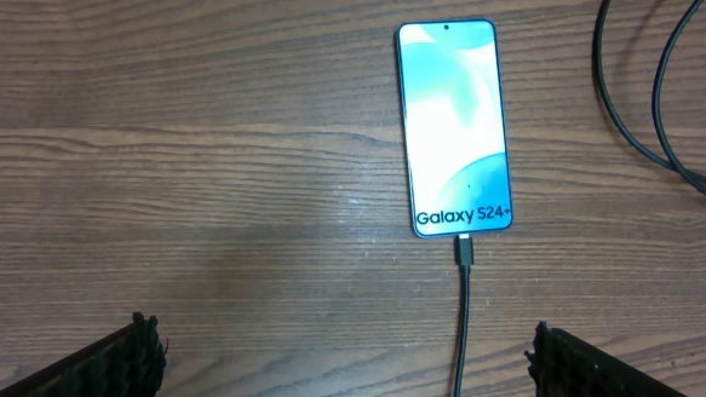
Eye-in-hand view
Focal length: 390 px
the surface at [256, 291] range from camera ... 28 centimeters
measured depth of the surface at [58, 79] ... 27 centimeters
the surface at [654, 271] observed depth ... 31 centimeters
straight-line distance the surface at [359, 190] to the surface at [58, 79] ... 23 centimeters
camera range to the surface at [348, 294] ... 29 centimeters
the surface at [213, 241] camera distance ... 28 centimeters
